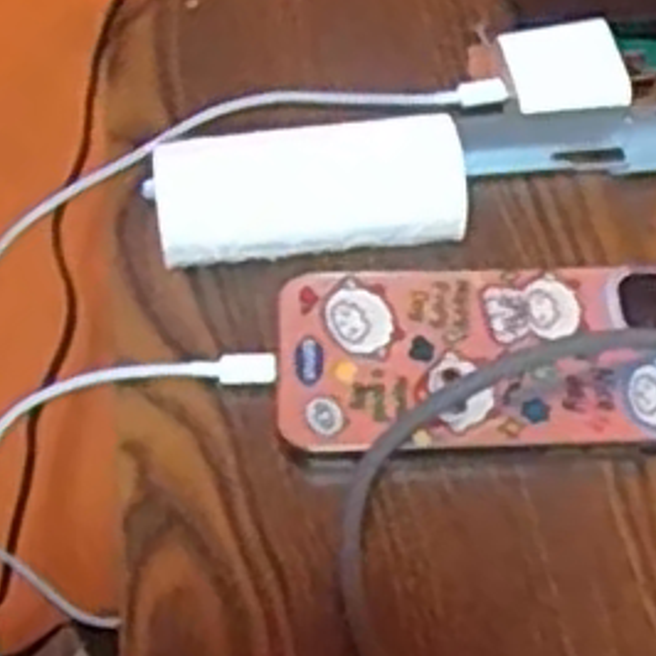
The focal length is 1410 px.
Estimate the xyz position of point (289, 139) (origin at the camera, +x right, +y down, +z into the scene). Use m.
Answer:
(-0.013, -0.067, 0.498)

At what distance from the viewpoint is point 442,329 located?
18.08 inches

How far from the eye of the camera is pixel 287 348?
457mm

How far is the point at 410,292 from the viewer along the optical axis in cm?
46.9

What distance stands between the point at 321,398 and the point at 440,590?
7.2 cm

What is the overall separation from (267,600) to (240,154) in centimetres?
16.3

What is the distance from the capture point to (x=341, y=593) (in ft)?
1.328

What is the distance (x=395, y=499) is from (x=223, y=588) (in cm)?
5.8

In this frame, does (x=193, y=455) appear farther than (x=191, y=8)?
No

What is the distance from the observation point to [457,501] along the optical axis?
426 millimetres

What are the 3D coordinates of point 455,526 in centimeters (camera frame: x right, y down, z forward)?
(3.8, 5.9, 42.1)

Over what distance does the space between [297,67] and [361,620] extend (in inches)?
9.51

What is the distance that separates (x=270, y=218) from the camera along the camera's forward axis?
0.482 metres

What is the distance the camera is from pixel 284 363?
17.83 inches

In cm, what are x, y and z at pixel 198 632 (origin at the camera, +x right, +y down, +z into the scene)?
(-3.5, 8.4, 39.7)

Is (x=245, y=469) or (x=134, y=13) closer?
(x=245, y=469)

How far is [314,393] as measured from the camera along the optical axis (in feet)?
1.453

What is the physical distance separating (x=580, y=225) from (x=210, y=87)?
0.151m

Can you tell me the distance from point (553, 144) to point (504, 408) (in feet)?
0.411

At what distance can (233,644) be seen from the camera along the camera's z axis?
15.46 inches
